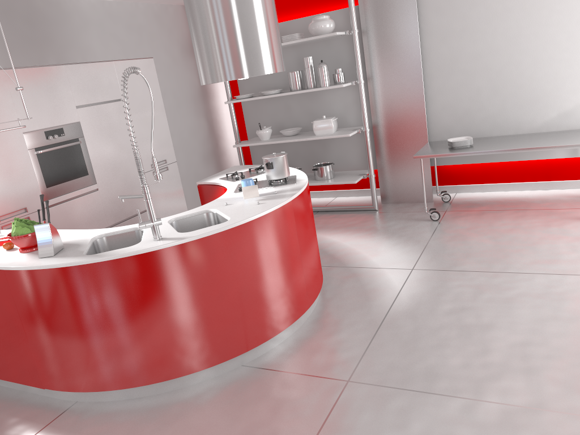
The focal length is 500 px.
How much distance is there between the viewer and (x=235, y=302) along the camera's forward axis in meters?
2.91

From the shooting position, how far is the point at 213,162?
649cm

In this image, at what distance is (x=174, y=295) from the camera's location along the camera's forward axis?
2740mm

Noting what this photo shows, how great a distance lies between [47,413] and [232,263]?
4.50 ft

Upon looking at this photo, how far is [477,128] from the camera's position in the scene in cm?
524

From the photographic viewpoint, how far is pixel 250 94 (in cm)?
577

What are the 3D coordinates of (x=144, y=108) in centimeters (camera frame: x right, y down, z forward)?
(-157, -117, 540)

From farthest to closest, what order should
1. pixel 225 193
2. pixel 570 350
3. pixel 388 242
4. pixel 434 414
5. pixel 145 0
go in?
pixel 145 0 → pixel 388 242 → pixel 225 193 → pixel 570 350 → pixel 434 414

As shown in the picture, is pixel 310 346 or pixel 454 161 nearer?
pixel 310 346

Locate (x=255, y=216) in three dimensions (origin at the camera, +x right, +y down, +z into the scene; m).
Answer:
(-0.20, 0.00, 2.93)

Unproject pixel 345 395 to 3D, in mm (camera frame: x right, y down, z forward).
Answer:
(288, 925, 2616)

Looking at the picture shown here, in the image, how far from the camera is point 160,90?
5.63m

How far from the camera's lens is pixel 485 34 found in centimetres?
492

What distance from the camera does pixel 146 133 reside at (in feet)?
17.8

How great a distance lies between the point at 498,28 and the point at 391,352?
356 cm

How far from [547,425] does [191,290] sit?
1837mm

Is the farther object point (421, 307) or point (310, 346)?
point (421, 307)

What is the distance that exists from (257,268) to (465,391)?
4.26 ft

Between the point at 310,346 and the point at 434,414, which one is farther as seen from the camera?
the point at 310,346

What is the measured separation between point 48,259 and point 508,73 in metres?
4.43

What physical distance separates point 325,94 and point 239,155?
1289mm

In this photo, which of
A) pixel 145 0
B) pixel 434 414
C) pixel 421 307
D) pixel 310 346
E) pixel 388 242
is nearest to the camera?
pixel 434 414

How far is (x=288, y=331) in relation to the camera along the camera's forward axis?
10.8ft
